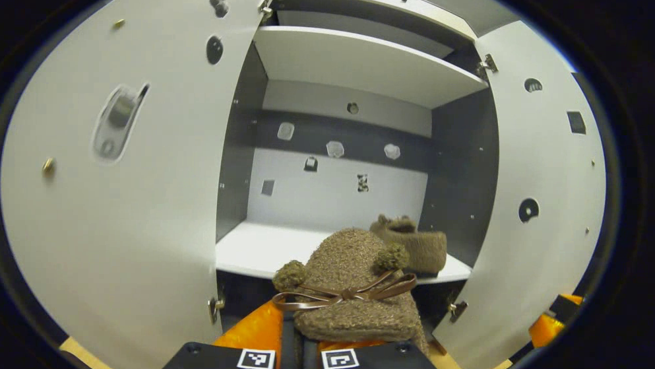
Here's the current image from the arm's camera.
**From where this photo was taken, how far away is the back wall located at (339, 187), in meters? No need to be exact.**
0.55 m.

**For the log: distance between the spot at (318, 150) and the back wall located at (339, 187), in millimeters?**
122 mm.

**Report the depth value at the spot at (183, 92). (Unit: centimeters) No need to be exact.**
14 cm.

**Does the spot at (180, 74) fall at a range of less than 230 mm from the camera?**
Yes.

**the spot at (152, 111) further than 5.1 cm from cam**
Yes.

